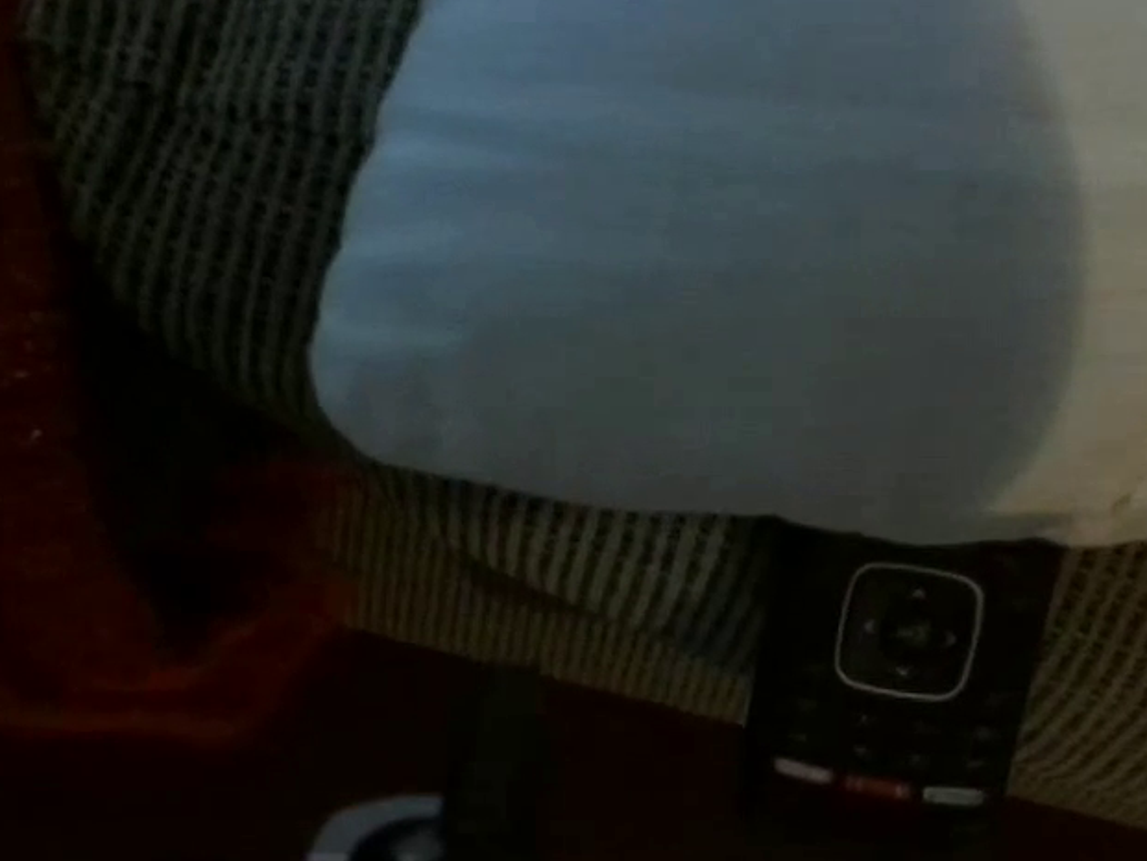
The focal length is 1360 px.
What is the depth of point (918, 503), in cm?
18.7
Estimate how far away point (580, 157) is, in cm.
17.3
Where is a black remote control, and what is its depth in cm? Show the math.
Pixel: (904, 625)
Edges: (758, 665), (1029, 685)
Span in the image = √((1029 - 758)² + (685 - 665)²) = 272 px
Actual span ≈ 5.1 cm
Distance = focal length · actual span / span in the image = 1360 · 5.1 / 272 = 25.5 cm
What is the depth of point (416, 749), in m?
0.50
